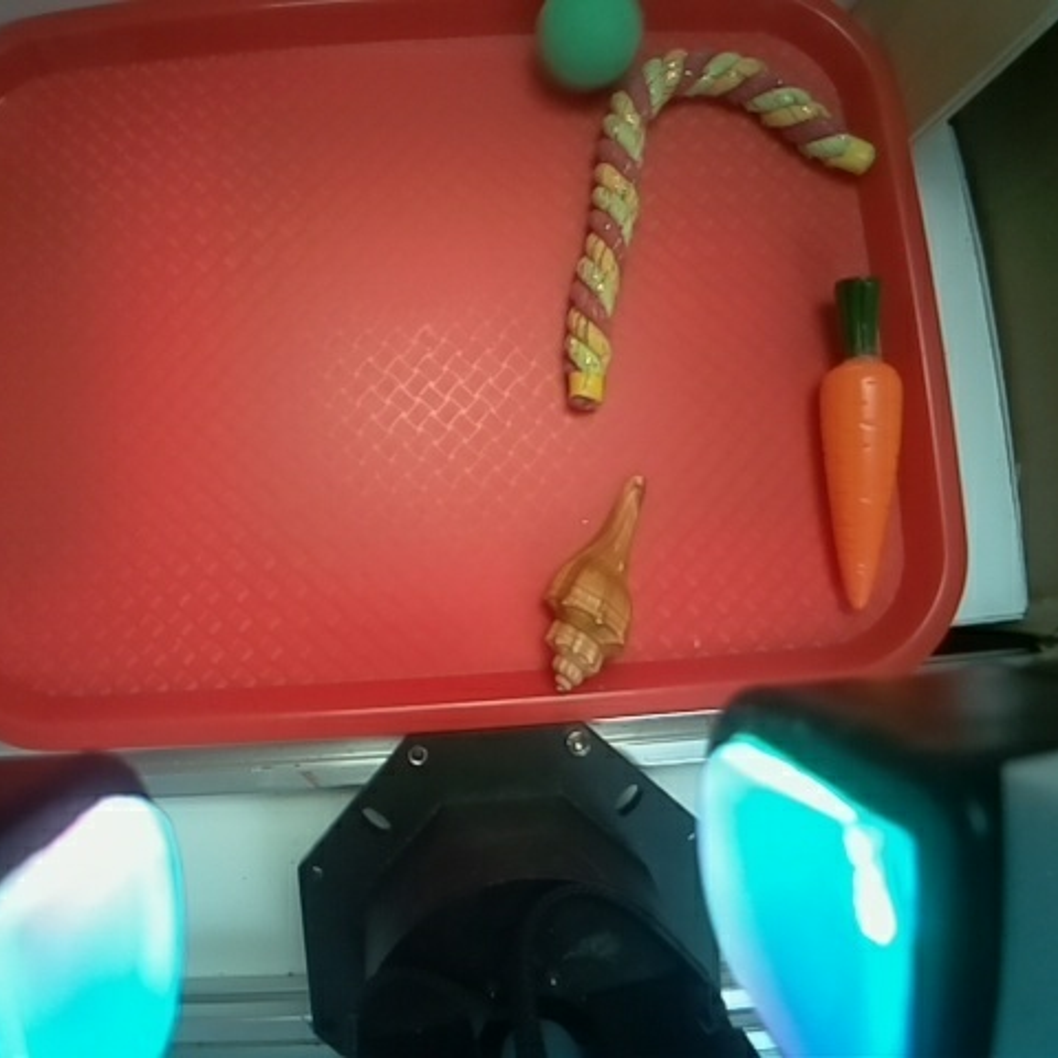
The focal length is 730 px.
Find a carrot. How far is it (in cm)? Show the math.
Location: (858, 452)
Edge pixels: (860, 278), (860, 609)
Size in pixels = 609 - 278 = 331 px
Actual size ≈ 13.3 cm
Distance = focal length × actual size / size in pixels = 730 × 13.3 / 331 = 29.3 cm
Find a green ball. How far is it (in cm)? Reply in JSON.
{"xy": [587, 36], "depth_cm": 27.3}
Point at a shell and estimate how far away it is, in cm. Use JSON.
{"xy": [594, 591], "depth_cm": 26.4}
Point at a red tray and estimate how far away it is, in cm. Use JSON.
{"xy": [221, 397], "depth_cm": 29.7}
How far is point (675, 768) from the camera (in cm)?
27.9
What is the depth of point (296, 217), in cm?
30.1
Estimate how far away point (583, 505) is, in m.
0.292
